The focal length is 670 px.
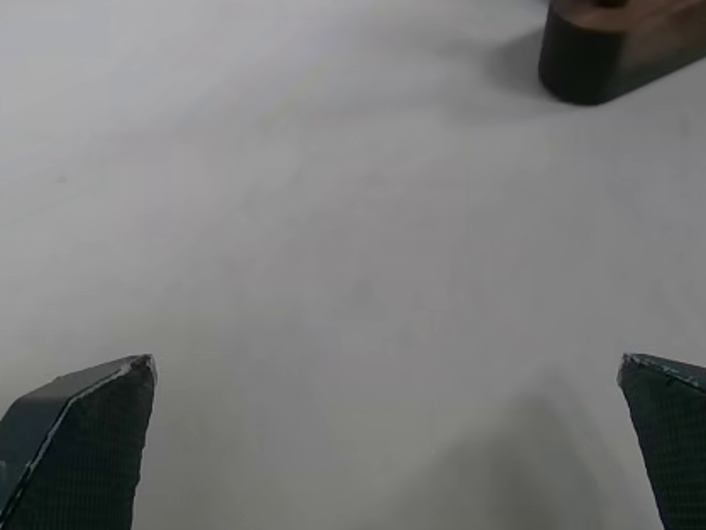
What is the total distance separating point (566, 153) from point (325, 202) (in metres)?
0.06

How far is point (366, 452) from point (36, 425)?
0.184 ft

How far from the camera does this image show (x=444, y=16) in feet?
0.64

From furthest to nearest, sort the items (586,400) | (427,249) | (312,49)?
(312,49), (427,249), (586,400)

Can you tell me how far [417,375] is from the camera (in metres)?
0.12

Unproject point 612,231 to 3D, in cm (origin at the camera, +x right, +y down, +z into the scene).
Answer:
(5.3, -0.7, 13.9)

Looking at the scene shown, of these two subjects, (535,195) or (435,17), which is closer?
(535,195)

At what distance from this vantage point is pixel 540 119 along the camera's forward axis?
0.16m

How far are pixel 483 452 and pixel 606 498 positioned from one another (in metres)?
0.02

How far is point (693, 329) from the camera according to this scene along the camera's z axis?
0.402 ft

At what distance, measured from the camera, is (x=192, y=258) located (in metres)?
0.14

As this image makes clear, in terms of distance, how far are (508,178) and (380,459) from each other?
0.07 meters

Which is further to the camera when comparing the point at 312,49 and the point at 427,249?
the point at 312,49

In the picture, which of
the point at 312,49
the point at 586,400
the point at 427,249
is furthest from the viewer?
the point at 312,49

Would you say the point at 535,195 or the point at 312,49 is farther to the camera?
the point at 312,49

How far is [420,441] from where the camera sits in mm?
110

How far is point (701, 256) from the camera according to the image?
5.25 inches

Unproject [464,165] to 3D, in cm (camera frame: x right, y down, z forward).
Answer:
(2.5, -2.2, 15.4)

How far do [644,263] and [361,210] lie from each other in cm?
5.8

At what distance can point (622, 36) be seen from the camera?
15.8 cm

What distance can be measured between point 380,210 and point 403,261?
0.01 metres

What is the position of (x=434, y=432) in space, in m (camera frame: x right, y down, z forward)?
(0.014, 0.028, 0.112)

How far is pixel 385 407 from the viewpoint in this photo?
0.12m
